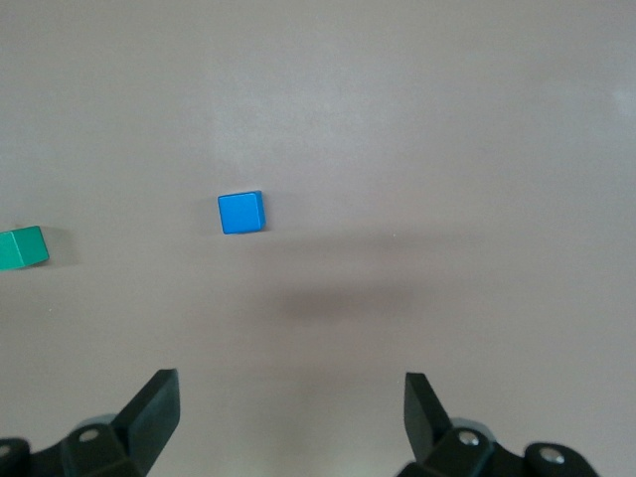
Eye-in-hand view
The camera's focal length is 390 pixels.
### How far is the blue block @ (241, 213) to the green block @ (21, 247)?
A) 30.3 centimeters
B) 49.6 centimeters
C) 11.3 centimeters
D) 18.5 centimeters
A

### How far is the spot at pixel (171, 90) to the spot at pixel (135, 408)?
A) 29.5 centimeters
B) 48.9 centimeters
B

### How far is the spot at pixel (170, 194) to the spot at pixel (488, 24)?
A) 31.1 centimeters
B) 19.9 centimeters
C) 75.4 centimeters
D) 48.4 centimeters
D

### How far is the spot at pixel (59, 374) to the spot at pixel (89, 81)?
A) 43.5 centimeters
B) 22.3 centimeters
A

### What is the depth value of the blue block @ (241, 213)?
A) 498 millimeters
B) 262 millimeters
A

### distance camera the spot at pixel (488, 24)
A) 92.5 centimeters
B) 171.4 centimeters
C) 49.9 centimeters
C

